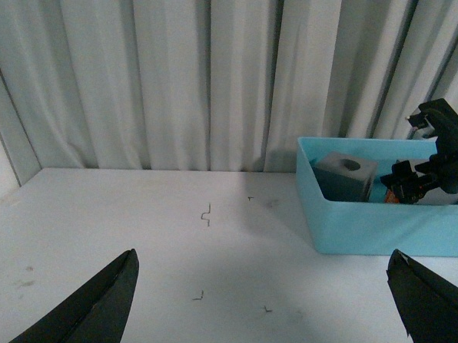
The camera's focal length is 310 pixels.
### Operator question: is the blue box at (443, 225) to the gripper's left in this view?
no

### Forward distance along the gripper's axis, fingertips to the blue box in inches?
about 10.6 inches

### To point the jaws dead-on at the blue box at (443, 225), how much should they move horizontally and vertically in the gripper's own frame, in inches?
right by 11.6 inches, then down by 7.5 inches

